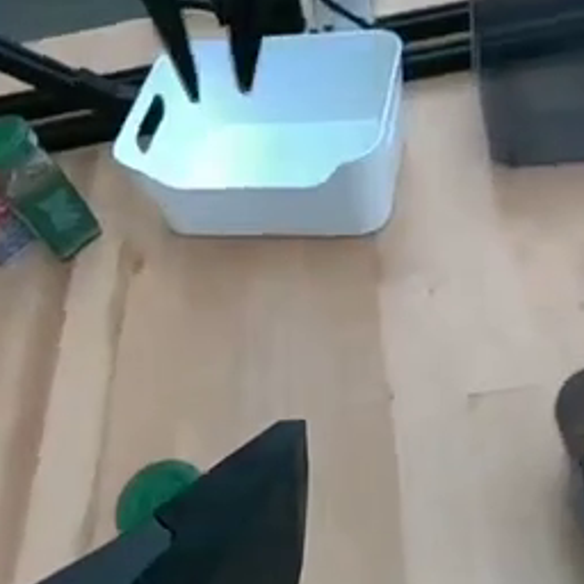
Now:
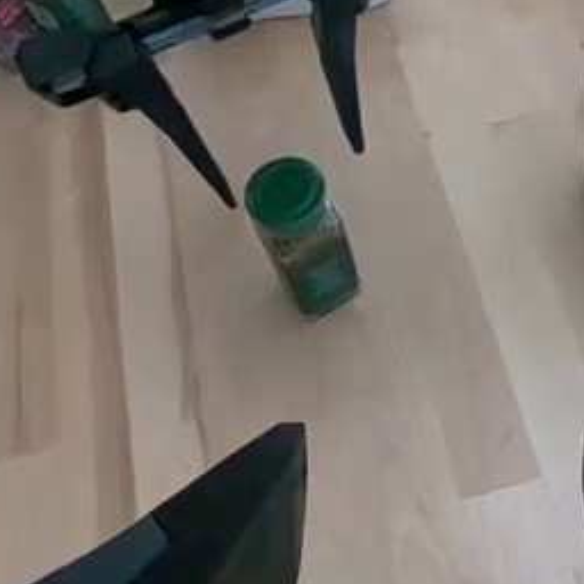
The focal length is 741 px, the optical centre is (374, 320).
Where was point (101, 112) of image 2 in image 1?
[60, 324]
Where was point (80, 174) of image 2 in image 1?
[24, 390]
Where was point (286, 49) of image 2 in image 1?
[260, 273]
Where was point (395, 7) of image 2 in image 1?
[384, 239]
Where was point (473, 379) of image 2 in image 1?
out of view
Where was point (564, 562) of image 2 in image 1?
out of view
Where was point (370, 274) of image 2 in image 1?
hidden
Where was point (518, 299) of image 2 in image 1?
out of view
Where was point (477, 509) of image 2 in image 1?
out of view
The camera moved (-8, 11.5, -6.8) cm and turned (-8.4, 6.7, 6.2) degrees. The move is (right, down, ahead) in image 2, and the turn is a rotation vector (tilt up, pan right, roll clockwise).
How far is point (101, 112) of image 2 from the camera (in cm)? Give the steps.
Match in image 1: (60, 324)
Lens distortion: small
With the camera's turn undone = (60, 324) rotated by (8.4, -6.7, -6.2) degrees = (-54, 253)
Shift in x = -54 − 101 = -155 px
Pixels from centre = -54 − 374 = -428 px
Depth = (focal length × move right − pixels from centre × move ahead) ÷ shift = (741 × (-8) − (-428) × (-6.8)) ÷ (-155) = (-5928 − 2910.4) ÷ (-155) = -8838.4 ÷ (-155) = 57.0 cm
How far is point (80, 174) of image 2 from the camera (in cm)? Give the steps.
Match in image 1: (24, 390)
Lens distortion: small
With the camera's turn undone = (24, 390) rotated by (8.4, -6.7, -6.2) degrees = (-81, 327)
Shift in x = -81 − 80 = -161 px
Pixels from centre = -81 − 374 = -455 px
Depth = (focal length × move right − pixels from centre × move ahead) ÷ shift = (741 × (-8) − (-455) × (-6.8)) ÷ (-161) = (-5928 − 3094) ÷ (-161) = -9022 ÷ (-161) = 56.0 cm
